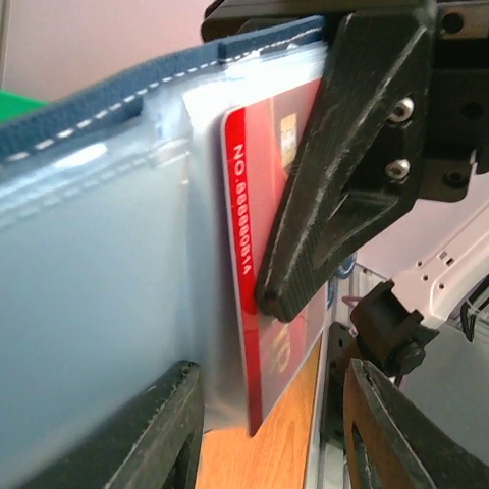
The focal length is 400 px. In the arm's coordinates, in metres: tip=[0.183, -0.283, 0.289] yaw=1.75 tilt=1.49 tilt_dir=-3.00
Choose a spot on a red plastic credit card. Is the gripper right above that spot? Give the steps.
Red plastic credit card: pixel (261, 131)
Spot straight below the gripper: (263, 397)
Offset right in the picture ~ -0.025 m
Offset up in the picture ~ 0.011 m
Picture right, in the arm's axes = (cos(yaw), sin(yaw)) = (cos(1.75), sin(1.75)) = (-0.178, 0.984)
Picture up, in the arm's axes = (-sin(yaw), cos(yaw)) = (-0.984, -0.178)
Move = offset right * picture right + offset up * picture up = -0.025 * (-0.178, 0.984) + 0.011 * (-0.984, -0.178) = (-0.006, -0.027) m
Target = tip + move = (0.183, -0.283) + (-0.006, -0.027) = (0.177, -0.310) m
Length of the move = sqrt((-0.006)**2 + (-0.027)**2) = 0.028 m
Lined up (within 0.02 m)? 0.028 >= 0.02, so no
